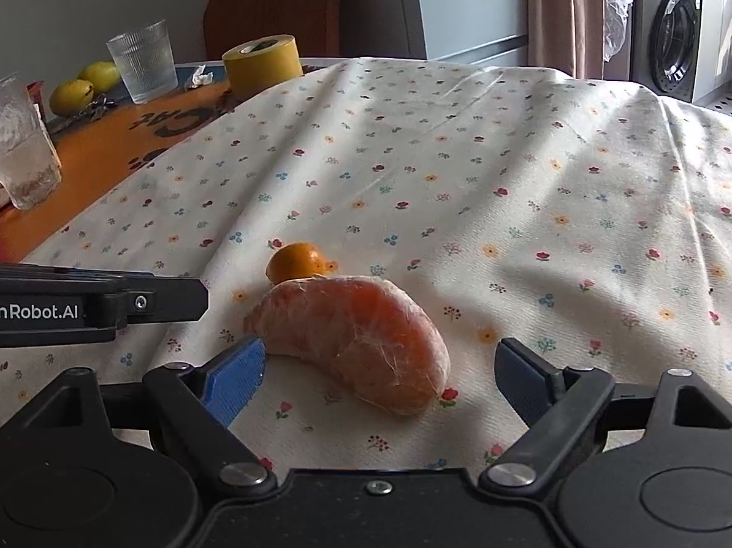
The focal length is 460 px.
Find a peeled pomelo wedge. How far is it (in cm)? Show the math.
Location: (357, 327)
Edge pixels: (332, 377), (380, 280)
Size in the image = √((380 − 332)² + (377 − 280)²) = 108 px
Real size ≈ 4.2 cm
Depth = focal length × real size ÷ size in the image = 460 × 4.2 ÷ 108 = 17.9 cm
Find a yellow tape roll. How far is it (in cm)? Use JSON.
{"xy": [258, 65], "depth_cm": 42.6}
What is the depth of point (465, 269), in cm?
20.5
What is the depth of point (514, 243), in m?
0.22
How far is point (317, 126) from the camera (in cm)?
33.1
